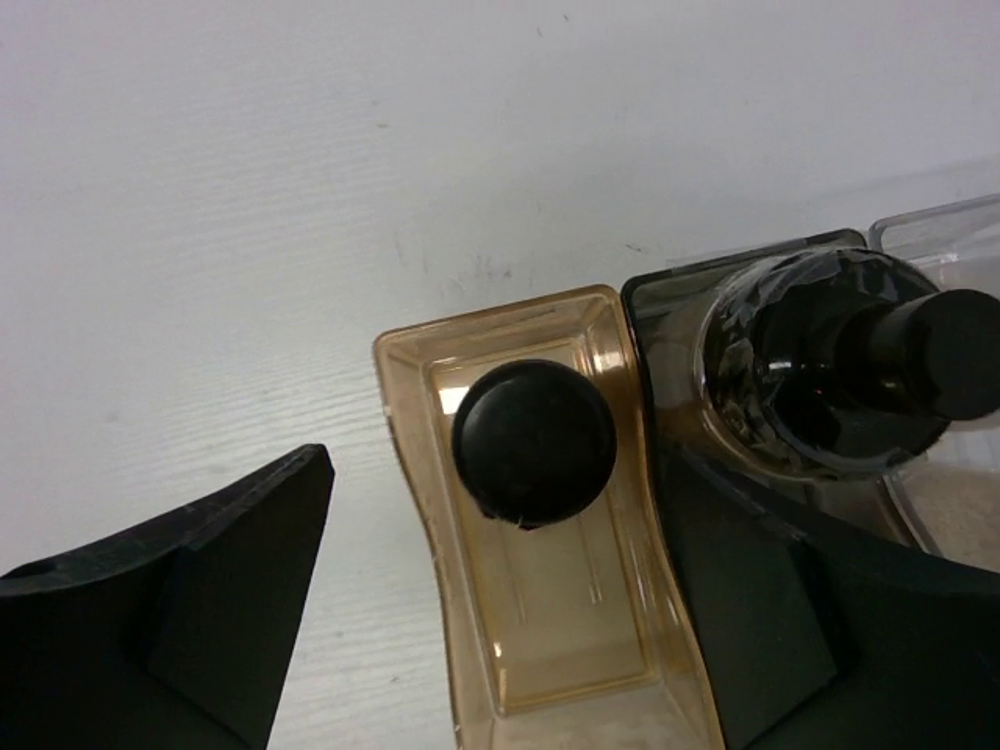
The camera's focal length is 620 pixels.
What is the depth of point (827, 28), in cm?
26.3
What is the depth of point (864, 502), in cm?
22.0
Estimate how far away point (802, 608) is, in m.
0.080
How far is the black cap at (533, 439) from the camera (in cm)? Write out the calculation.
Physical span: about 3.9 cm
Edge pixels: (514, 363), (554, 521)
Span in pixels = sqrt((554 - 514)^2 + (521 - 363)^2) = 163 px
Distance from the camera = focal length * physical span / span in pixels = 620 * 3.9 / 163 = 14.8 cm
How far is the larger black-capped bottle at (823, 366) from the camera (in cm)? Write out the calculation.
Physical span: about 5.5 cm
Edge pixels: (823, 250), (823, 478)
Span in pixels = 478 - 250 = 228 px
Distance from the camera = focal length * physical span / span in pixels = 620 * 5.5 / 228 = 15.0 cm
